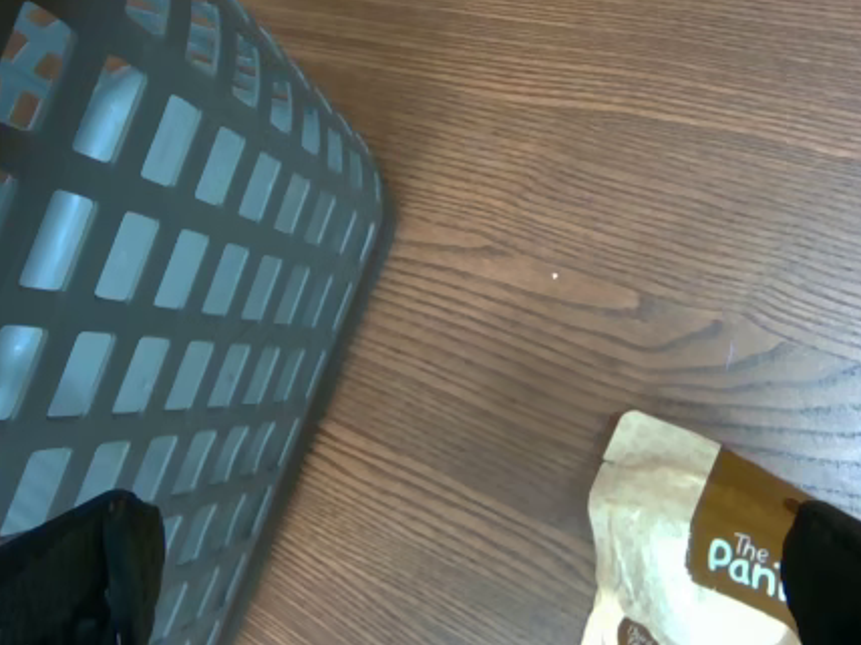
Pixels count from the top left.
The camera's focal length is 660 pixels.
Operator: how far do my fingers have to go to hit the grey basket @ column 109, row 218, each way
Robot: left: 3.8 in; up: 0.6 in; forward: 3.8 in
